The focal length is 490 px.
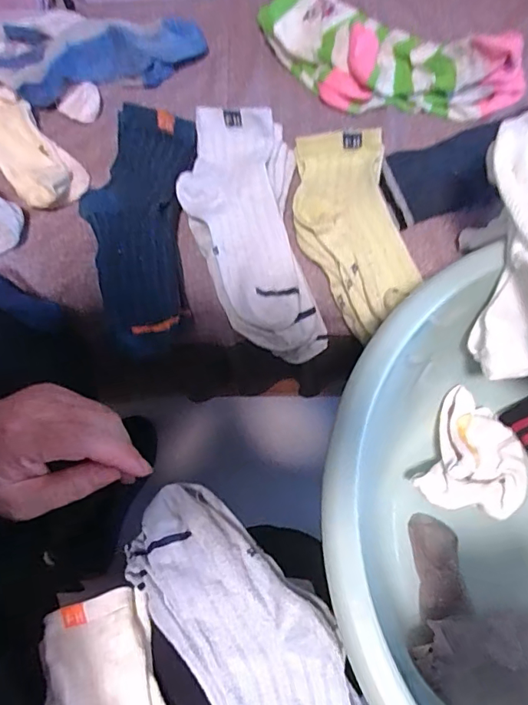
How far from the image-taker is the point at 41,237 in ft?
1.532

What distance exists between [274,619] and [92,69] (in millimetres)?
529

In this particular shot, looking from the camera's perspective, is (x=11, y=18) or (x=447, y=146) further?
(x=11, y=18)

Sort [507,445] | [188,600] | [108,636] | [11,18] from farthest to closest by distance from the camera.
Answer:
[11,18], [507,445], [108,636], [188,600]

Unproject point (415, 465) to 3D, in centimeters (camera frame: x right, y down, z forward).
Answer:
(13.4, 10.0, 41.3)

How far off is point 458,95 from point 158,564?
1.557 feet

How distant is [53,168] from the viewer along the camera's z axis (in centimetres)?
47.8

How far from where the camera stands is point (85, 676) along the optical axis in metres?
0.295

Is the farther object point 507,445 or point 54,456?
point 507,445

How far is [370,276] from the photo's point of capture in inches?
15.70

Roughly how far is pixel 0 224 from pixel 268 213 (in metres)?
0.235

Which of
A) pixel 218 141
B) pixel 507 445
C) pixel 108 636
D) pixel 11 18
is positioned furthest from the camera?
pixel 11 18

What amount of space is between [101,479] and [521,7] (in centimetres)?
63.4

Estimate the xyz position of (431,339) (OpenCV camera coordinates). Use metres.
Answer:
(0.146, -0.009, 0.414)

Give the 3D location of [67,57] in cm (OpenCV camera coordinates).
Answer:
(-18.3, -27.7, 51.8)

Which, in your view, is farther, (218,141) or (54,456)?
(218,141)

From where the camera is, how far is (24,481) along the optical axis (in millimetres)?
324

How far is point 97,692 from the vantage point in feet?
0.949

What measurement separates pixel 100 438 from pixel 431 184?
1.137ft

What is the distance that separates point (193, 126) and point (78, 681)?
426 millimetres

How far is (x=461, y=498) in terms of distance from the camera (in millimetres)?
377

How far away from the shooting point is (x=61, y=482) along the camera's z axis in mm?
331

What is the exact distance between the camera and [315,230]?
1.335 ft
